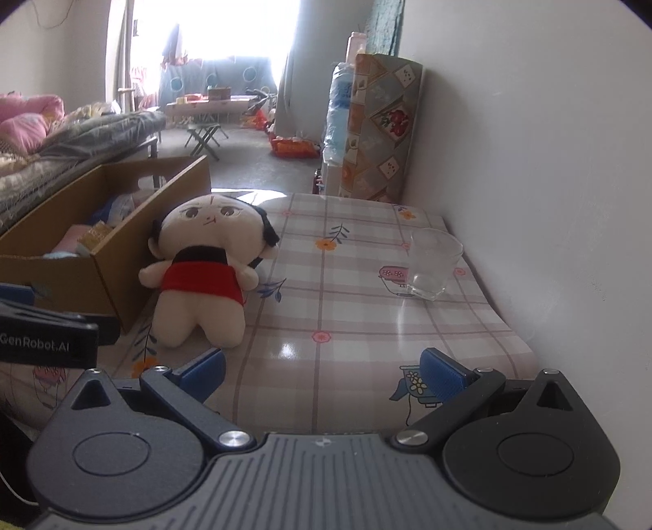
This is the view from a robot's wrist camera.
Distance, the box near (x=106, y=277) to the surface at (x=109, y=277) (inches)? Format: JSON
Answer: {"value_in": 0.2}
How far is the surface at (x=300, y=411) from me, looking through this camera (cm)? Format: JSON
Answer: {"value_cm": 24.3}
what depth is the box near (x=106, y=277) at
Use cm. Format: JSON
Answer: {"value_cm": 25.7}
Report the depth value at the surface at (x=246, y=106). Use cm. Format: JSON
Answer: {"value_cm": 227.8}
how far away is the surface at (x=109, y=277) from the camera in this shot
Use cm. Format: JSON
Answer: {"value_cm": 26.2}
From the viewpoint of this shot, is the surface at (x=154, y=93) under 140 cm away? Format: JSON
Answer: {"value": false}
